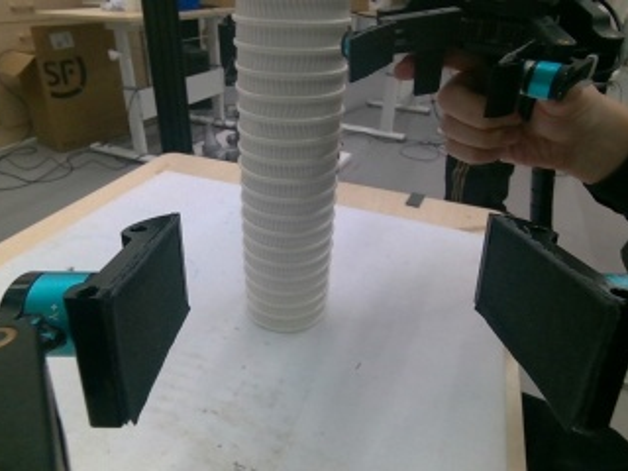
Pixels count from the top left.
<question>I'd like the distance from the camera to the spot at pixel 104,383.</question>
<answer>0.2 feet</answer>
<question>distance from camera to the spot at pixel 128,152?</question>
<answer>7.6 feet</answer>
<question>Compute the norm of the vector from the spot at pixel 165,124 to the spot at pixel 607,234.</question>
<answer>6.1 feet</answer>
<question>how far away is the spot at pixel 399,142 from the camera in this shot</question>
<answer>9.2 feet</answer>
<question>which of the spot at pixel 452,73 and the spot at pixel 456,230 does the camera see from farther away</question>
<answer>The spot at pixel 456,230</answer>
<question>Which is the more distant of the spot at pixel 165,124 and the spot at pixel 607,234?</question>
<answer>The spot at pixel 607,234</answer>
